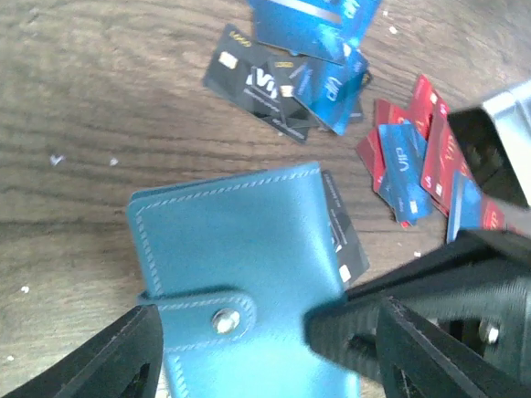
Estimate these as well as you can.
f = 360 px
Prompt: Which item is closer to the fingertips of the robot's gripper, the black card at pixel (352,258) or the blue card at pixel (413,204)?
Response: The black card.

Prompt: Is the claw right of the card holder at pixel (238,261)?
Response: Yes.

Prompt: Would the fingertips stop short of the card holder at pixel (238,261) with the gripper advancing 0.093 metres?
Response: No.

